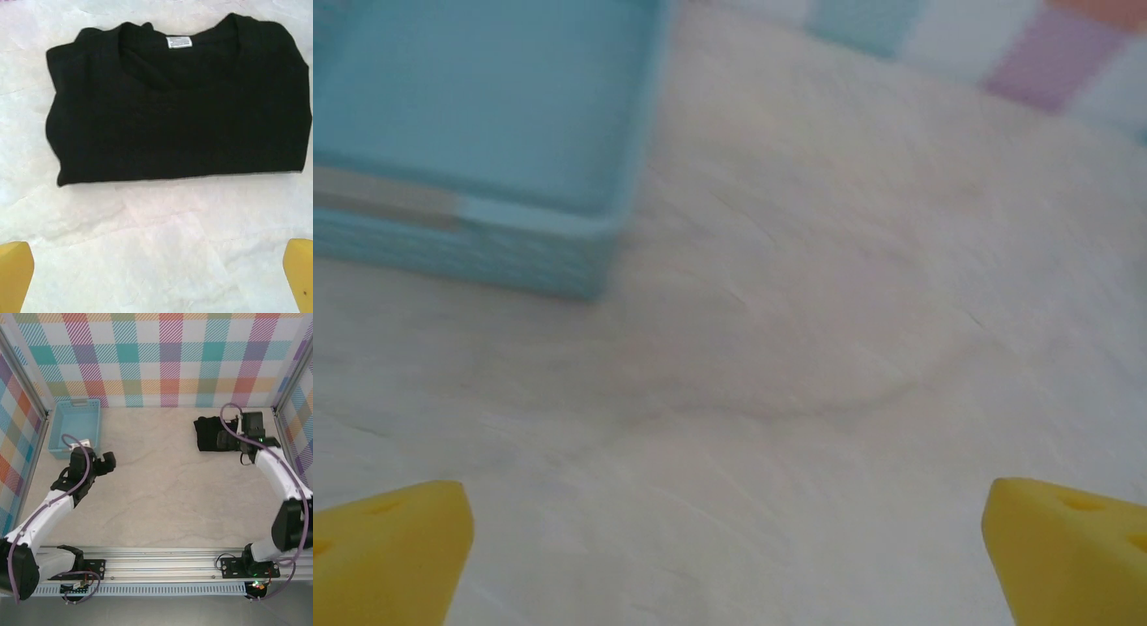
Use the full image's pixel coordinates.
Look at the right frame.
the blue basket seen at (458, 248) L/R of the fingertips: left
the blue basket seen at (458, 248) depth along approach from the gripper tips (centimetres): 15.6
